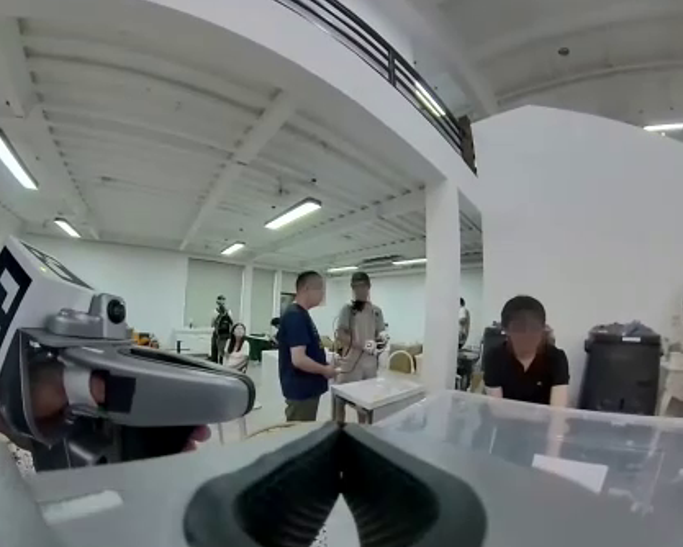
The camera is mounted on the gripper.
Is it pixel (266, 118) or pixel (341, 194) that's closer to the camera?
Pixel (266, 118)
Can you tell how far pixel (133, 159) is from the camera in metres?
~2.16 m
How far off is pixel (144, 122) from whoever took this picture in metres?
~1.69 m
